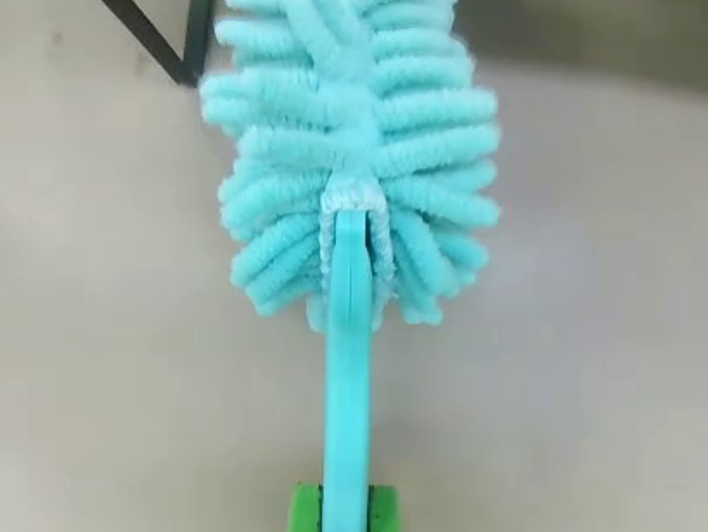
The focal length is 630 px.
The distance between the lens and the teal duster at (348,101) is 12.7 centimetres.
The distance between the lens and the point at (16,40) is 31.6 centimetres.
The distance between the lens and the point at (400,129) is 12.9 centimetres.
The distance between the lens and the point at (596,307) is 28.1 centimetres.
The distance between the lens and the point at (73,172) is 30.5 centimetres.
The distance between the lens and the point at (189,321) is 29.2 centimetres.
